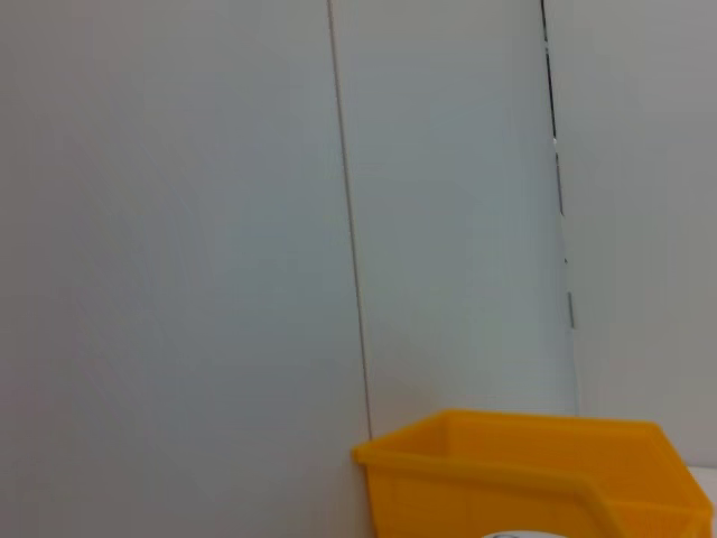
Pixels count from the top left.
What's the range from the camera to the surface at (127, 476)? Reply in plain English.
The camera is separated from the surface at (127, 476) by 0.379 m.
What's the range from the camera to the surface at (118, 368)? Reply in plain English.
The camera is separated from the surface at (118, 368) by 0.379 m.
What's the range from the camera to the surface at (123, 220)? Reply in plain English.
The camera is separated from the surface at (123, 220) by 0.388 m.
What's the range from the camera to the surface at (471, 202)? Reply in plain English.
The camera is separated from the surface at (471, 202) by 0.683 m.
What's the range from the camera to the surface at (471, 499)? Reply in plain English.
The camera is separated from the surface at (471, 499) by 0.456 m.
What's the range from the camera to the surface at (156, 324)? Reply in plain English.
The camera is separated from the surface at (156, 324) by 0.399 m.
